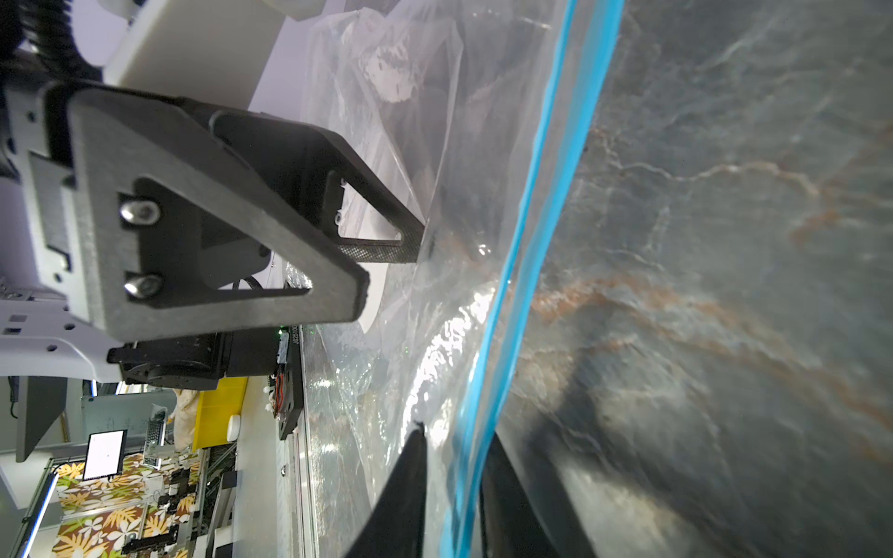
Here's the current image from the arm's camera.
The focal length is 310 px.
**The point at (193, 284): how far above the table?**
around 8.9 cm

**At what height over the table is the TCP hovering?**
around 2.1 cm

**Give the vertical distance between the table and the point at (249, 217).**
around 7.8 cm

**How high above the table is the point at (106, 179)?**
around 10.9 cm

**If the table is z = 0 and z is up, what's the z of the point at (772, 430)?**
around 0.0 cm

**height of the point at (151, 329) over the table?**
around 9.7 cm

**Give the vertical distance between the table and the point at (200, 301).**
around 8.6 cm

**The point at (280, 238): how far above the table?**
around 6.9 cm

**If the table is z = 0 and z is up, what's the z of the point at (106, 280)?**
around 10.8 cm

